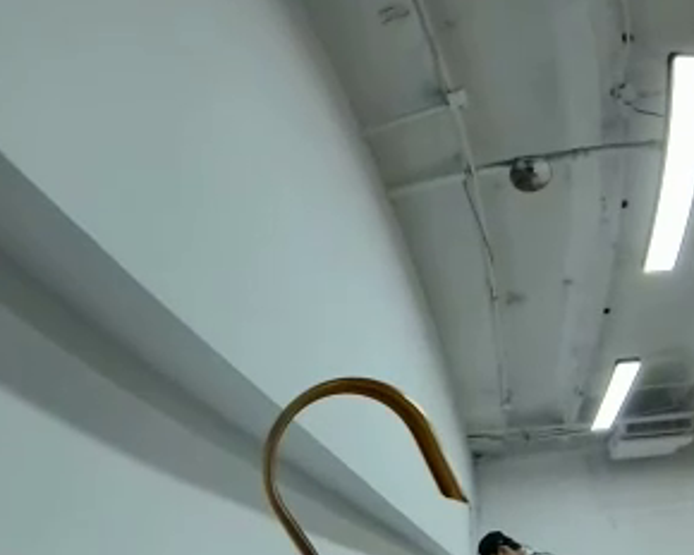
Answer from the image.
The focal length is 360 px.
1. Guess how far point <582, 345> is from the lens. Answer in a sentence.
I'd say 3.06 m.
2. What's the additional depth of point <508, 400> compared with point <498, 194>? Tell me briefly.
Around 0.92 m, I think.
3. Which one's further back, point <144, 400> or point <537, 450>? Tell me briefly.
Probably point <537, 450>.
